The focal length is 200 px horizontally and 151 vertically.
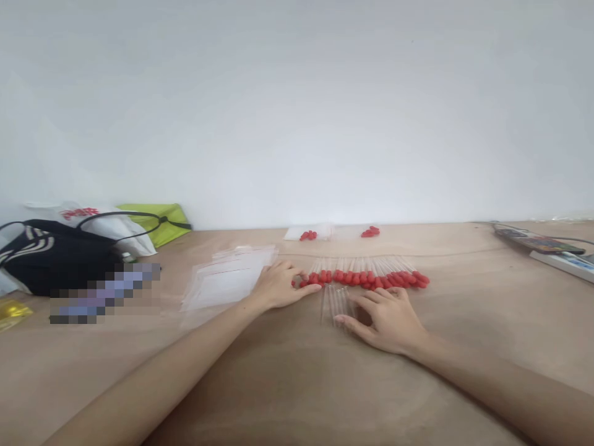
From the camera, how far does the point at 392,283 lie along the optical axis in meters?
0.34

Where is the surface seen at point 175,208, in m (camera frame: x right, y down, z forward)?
(-0.395, -0.065, 0.715)

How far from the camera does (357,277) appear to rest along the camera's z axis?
0.37m

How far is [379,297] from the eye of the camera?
275mm

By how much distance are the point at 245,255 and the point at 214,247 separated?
127mm

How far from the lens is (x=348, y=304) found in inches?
12.88

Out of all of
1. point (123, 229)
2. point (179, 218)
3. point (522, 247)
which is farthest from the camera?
point (179, 218)

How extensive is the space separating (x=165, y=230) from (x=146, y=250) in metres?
0.11

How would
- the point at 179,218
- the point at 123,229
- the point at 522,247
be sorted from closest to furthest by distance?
the point at 522,247, the point at 123,229, the point at 179,218

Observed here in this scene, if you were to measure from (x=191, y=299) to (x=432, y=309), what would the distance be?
0.43 metres

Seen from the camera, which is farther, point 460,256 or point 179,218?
point 179,218

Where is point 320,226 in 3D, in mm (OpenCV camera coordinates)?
(80, 18, 637)

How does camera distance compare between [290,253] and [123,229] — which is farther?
[123,229]

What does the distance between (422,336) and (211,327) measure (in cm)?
26.6

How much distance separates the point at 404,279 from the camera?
32.9 cm

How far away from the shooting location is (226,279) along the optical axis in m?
0.44

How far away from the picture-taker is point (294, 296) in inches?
12.73

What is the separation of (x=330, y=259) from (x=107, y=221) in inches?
22.97

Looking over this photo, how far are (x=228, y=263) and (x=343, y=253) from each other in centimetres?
28.5

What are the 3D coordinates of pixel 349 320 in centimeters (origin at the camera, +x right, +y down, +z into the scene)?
(7.4, 18.2, 26.6)

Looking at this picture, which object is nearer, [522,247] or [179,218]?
[522,247]

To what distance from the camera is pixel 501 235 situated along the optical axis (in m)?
0.48

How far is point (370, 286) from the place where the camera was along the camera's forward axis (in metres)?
0.36
